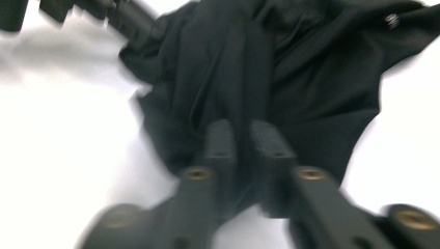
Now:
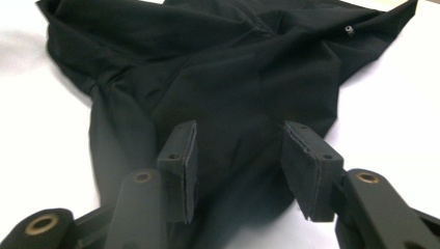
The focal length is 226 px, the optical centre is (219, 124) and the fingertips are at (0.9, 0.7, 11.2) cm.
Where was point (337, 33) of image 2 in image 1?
[379, 23]
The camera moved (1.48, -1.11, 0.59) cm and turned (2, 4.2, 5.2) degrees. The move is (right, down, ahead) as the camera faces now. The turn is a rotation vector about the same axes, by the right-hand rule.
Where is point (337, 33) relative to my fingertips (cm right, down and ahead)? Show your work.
In image 1: (379, 23)
Lens distortion: small
Corrected for the turn = (379, 23) rotated by (-2, -4.2, -5.2) degrees = (344, 24)
Disparity in y = 24 - 33 = -9 px, too small to triangulate
Estimated depth: about 21.3 cm
Right of the camera = (x - centre x) * depth / focal length = (337 - 219) * 21.3 / 226 = 11.1 cm
Down from the camera = (y - centre y) * depth / focal length = (33 - 124) * 21.3 / 226 = -8.6 cm
Offset = (right, down, depth) - fingertips = (11.1, -8.6, 21.3) - (0.9, 0.7, 11.2) = (10.2, -9.3, 10.1) cm
Is that point where the fingertips would close? no
